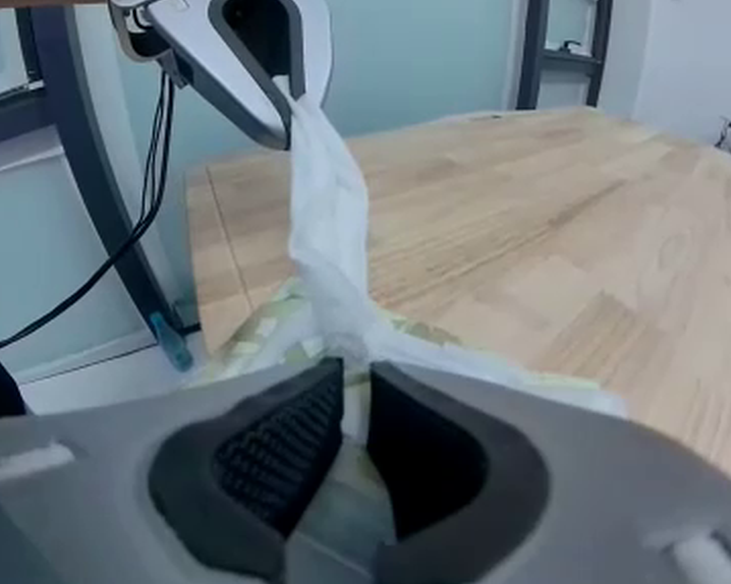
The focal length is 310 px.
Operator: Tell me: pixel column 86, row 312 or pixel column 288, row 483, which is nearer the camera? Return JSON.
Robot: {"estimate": "pixel column 288, row 483"}
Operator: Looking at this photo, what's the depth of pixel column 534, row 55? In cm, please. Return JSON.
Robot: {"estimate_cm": 104.6}
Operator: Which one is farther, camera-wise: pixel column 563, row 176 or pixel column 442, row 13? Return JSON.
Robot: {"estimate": "pixel column 442, row 13"}
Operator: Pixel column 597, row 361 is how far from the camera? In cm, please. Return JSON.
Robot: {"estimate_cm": 18.5}
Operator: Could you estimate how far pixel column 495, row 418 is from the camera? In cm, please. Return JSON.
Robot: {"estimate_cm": 7.2}
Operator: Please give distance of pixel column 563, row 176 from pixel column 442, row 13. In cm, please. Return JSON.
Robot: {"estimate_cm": 93.6}
